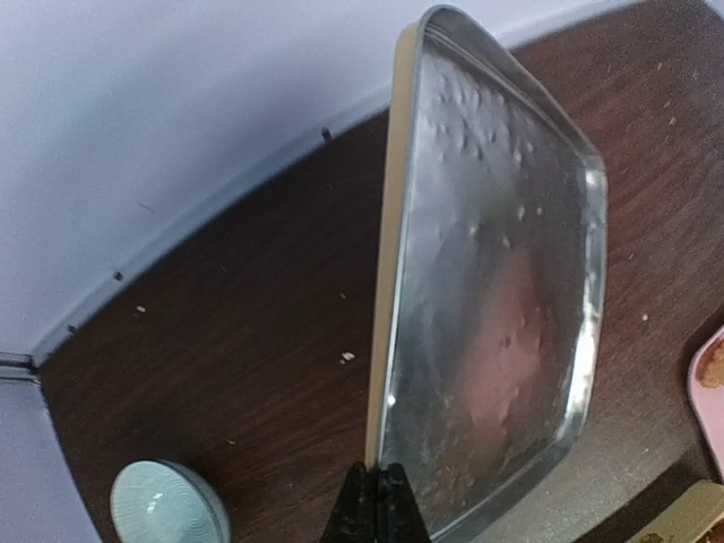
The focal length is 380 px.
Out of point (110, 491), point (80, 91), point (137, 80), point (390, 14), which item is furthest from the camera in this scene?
point (110, 491)

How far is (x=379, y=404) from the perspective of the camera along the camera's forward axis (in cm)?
8.4

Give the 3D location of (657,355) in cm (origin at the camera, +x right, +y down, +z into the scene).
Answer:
(24.5, 6.2, 26.0)

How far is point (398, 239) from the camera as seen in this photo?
0.08m

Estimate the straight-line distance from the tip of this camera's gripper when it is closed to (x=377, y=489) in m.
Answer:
0.01

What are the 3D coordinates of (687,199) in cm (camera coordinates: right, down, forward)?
(31.4, -8.3, 28.4)

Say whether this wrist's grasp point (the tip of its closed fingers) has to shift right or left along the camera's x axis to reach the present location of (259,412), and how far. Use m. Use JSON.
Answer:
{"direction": "left", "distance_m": 0.095}

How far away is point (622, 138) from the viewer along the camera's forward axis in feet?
1.00

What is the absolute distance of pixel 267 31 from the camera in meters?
0.23

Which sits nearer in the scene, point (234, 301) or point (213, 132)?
point (213, 132)

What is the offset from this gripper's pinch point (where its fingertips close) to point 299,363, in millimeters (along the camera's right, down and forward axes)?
(-60, 12, 208)

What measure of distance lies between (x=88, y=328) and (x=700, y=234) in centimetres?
64.4

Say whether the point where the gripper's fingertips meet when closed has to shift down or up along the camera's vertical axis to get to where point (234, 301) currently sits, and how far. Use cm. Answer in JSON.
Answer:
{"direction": "up", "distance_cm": 3.7}

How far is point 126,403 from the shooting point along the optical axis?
314 mm

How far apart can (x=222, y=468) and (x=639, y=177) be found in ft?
1.54

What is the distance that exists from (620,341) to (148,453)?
0.44 m

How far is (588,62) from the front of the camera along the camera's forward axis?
1.086 ft

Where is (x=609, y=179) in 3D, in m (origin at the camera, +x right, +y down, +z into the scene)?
(0.221, -0.097, 0.300)

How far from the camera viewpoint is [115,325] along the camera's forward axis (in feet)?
1.10

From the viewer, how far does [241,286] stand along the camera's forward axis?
0.32 m

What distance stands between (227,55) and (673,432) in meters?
0.47

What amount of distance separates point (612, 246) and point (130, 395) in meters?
0.47

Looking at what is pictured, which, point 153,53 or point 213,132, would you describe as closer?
point 153,53

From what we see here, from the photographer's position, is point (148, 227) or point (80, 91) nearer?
point (80, 91)

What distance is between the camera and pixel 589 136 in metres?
0.31

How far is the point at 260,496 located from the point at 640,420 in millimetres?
327

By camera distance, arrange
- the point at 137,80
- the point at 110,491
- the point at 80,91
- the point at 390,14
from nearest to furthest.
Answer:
the point at 80,91
the point at 137,80
the point at 390,14
the point at 110,491
